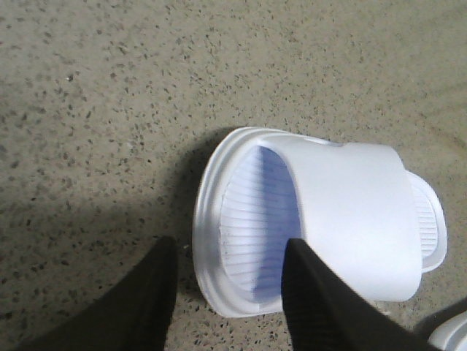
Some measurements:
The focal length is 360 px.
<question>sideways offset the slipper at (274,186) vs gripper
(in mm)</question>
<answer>right: 22</answer>
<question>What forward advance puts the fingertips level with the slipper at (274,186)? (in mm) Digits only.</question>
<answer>68</answer>
